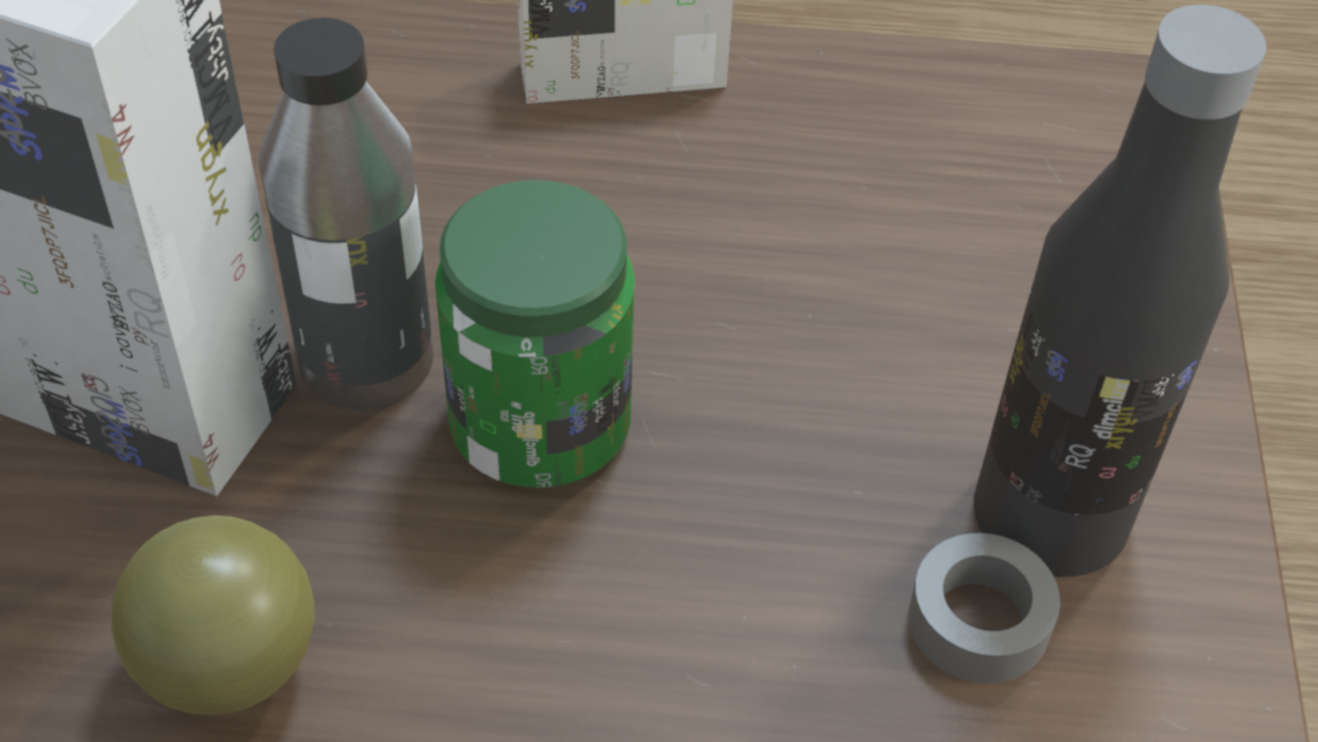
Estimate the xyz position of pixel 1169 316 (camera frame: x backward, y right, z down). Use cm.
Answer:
(-55.6, 15.9, -1.7)

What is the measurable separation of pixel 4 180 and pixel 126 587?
5.41 inches

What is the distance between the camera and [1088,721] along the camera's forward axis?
0.626 metres

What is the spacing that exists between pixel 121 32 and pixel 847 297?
13.27 inches

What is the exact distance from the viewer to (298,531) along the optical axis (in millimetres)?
668

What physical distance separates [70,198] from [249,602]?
5.56 inches

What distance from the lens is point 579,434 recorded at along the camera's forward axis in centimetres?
65.8

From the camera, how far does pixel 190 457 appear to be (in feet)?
2.173

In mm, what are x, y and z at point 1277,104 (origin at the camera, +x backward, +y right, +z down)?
(-2077, 719, -309)

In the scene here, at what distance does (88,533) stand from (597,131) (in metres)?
0.290

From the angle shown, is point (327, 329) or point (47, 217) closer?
point (47, 217)

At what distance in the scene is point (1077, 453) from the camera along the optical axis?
0.609 metres

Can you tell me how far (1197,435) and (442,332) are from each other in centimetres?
30.2

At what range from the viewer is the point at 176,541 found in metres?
0.587

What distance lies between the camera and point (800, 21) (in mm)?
2149

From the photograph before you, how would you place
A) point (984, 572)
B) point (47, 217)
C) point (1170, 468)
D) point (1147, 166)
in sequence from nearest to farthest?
point (1147, 166) < point (47, 217) < point (984, 572) < point (1170, 468)

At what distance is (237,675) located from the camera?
22.83 inches

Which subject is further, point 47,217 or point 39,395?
point 39,395

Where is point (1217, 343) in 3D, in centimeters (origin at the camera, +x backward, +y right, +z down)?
(-74.1, 23.1, -1.2)

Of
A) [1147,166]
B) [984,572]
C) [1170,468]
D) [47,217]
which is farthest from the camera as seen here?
[1170,468]

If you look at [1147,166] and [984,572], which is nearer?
[1147,166]

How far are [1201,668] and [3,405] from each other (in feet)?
1.512

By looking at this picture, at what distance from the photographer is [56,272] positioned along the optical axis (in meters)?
0.605
